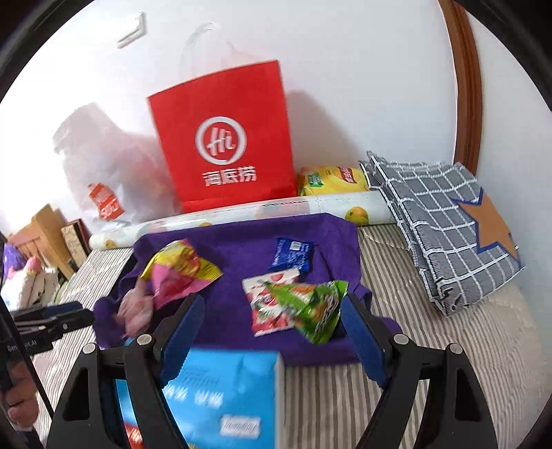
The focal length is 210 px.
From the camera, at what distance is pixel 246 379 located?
128mm

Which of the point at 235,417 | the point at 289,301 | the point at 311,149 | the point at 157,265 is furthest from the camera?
the point at 311,149

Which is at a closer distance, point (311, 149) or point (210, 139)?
point (210, 139)

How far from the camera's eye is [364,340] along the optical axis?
0.258 feet

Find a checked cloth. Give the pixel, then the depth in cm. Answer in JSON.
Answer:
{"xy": [445, 225], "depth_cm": 25.3}

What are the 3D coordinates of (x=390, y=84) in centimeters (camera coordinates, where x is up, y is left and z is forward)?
(34.0, -25.8, 31.7)

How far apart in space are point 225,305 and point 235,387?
5.22 inches

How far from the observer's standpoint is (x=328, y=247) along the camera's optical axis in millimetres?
283

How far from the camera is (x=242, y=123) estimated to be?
29.0 cm

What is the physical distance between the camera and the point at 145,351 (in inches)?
2.45

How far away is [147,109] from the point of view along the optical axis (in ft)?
1.21

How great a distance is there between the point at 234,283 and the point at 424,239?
0.26 metres

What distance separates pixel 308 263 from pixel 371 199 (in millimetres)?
161

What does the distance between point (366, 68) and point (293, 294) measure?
463 millimetres

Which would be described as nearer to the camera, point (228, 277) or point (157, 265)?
point (157, 265)

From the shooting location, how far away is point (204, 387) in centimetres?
12.2

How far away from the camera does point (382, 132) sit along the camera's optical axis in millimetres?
389

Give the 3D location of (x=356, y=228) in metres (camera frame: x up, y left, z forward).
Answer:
(0.017, -0.125, 0.299)
